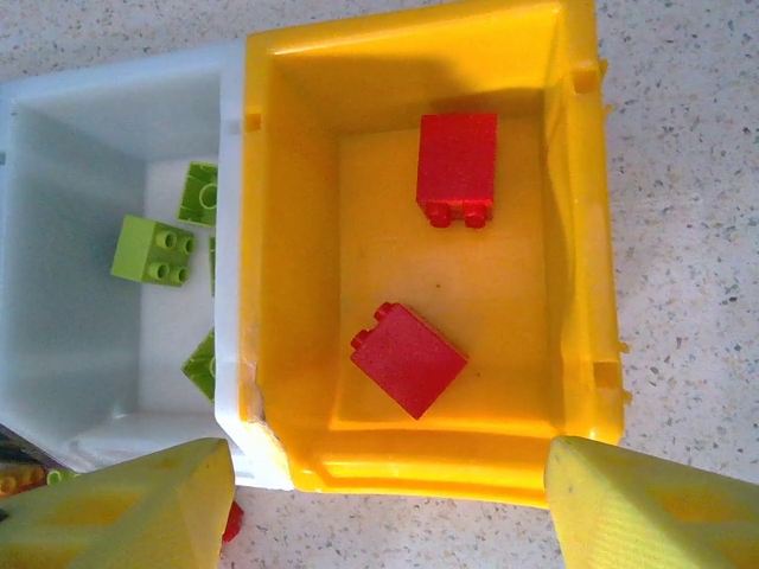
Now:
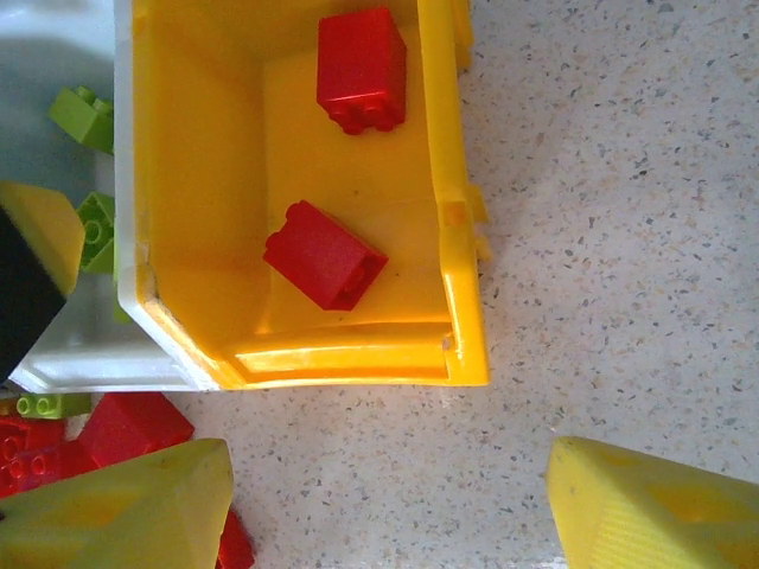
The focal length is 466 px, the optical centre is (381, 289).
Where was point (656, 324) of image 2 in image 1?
[741, 450]
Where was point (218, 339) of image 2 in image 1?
[305, 447]
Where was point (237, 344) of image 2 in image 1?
[322, 450]
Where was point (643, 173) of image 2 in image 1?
[733, 300]
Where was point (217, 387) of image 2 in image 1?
[292, 488]
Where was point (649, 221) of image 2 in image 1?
[737, 347]
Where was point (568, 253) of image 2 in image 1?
[654, 370]
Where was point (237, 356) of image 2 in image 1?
[324, 464]
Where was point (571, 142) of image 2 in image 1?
[661, 260]
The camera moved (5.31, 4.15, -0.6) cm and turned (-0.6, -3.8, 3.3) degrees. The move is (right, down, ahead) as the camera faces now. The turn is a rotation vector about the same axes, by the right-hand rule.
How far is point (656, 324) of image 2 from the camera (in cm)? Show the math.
Same point in image 1: (741, 450)
Lens distortion: small
With the camera's turn undone = (741, 450) rotated by (0.6, 3.8, -3.3) degrees = (801, 431)
Shift in x = 801 − 656 = 145 px
Pixels from centre = 801 − 381 = 420 px
Depth = (focal length × move right − pixels from centre × move ahead) / shift = (466 × 5.31 − 420 × (-0.6)) / 145 = (2474.46 − (-252)) / 145 = 2726.46 / 145 = 18.8 cm
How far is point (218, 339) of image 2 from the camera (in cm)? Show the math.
Same point in image 1: (305, 447)
Lens distortion: small
With the camera's turn undone = (305, 447) rotated by (0.6, 3.8, -3.3) degrees = (346, 444)
Shift in x = 346 − 218 = 128 px
Pixels from centre = 346 − 381 = -35 px
Depth = (focal length × move right − pixels from centre × move ahead) / shift = (466 × 5.31 − (-35) × (-0.6)) / 128 = (2474.46 − 21) / 128 = 2453.46 / 128 = 19.2 cm
